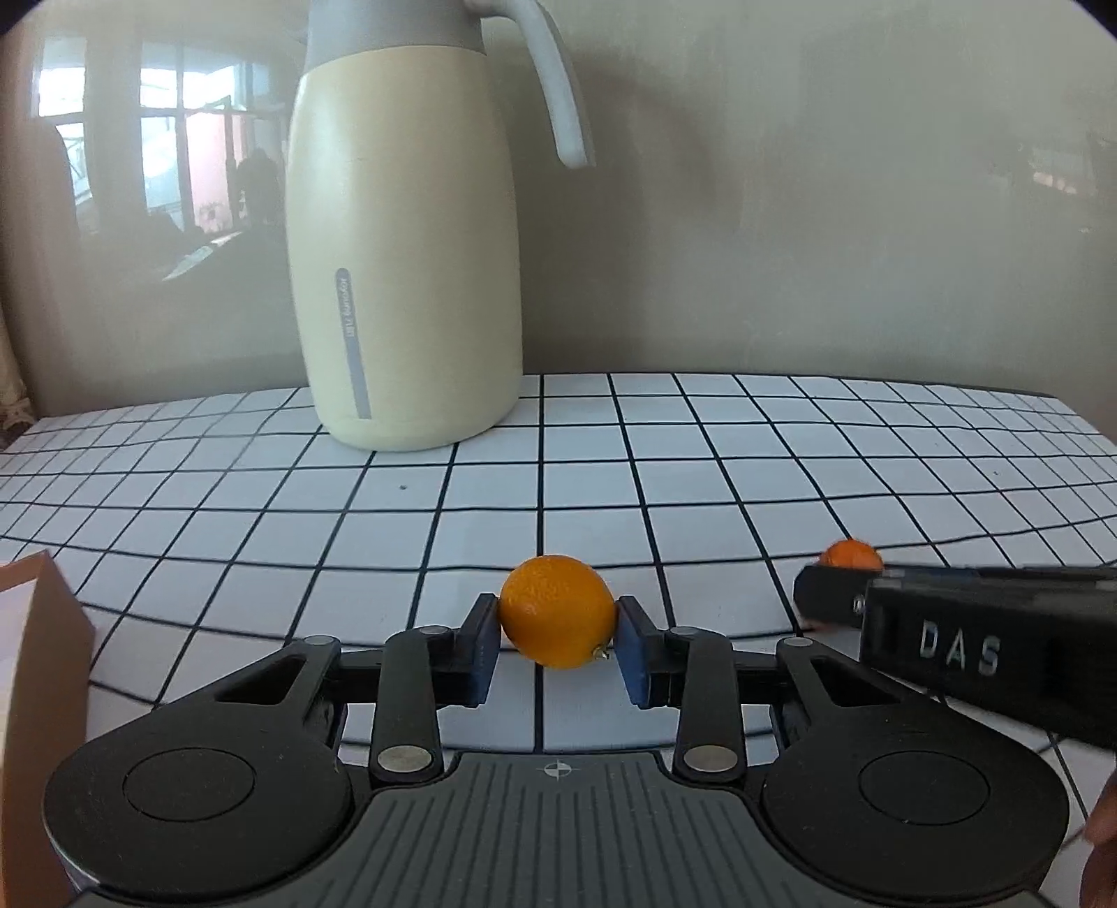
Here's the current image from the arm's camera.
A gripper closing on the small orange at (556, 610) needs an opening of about 3.3 cm.
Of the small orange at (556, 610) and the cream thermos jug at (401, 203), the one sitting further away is the cream thermos jug.
